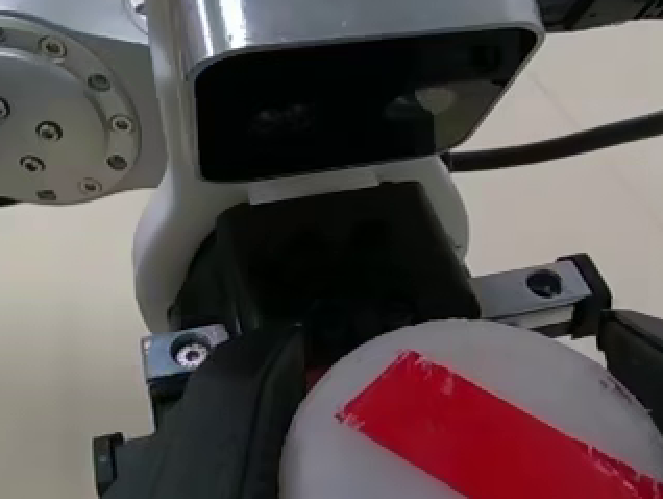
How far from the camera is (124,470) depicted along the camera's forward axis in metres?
0.070

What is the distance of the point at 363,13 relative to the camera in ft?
0.300

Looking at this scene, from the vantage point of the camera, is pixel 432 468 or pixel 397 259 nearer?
pixel 432 468

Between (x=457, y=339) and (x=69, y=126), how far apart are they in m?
0.137

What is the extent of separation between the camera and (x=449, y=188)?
15.2 cm

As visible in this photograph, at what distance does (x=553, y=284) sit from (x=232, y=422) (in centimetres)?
8.4

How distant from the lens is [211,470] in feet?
0.225

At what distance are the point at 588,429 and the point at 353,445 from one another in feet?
0.074

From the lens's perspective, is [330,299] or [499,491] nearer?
[499,491]

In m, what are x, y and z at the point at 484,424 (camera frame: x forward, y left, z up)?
(0.076, -0.014, -0.017)

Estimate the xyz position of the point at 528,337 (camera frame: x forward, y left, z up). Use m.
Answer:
(0.087, -0.021, -0.009)

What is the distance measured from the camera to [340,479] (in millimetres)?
75

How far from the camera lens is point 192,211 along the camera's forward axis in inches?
5.66

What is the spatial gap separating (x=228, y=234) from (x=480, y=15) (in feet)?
0.202

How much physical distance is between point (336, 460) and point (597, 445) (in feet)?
0.081

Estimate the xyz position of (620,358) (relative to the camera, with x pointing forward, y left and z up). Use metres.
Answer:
(0.090, -0.032, -0.012)

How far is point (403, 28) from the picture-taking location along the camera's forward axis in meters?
0.092

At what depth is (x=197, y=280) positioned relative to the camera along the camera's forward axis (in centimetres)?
15.0

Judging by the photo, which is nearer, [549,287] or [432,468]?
[432,468]

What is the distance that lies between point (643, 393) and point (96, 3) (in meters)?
0.153

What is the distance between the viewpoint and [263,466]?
0.238 ft
